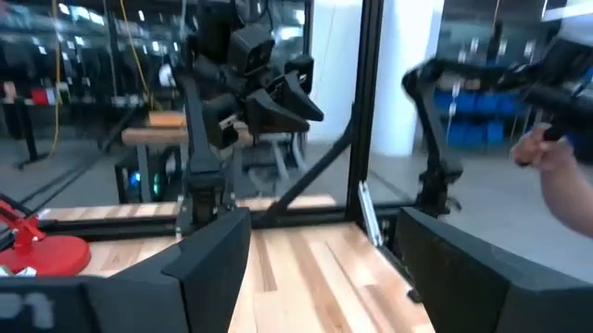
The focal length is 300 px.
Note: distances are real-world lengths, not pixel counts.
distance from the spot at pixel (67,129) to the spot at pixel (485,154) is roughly 5.99 m
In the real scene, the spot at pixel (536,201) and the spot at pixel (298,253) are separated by 3.58 m, point to point.
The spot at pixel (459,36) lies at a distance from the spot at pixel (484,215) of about 3.16 m.
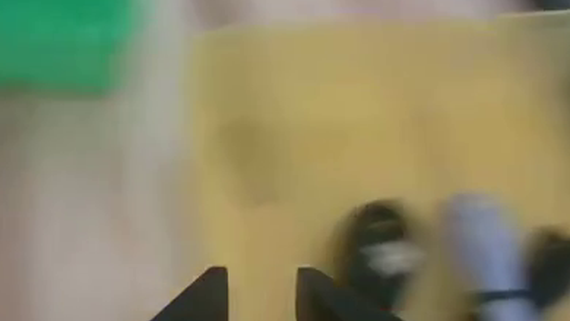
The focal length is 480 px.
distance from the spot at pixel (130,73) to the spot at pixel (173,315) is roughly 0.20 m
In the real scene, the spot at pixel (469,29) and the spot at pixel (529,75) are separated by 0.08 m, point to point.
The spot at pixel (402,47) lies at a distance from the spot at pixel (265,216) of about 0.10 m.
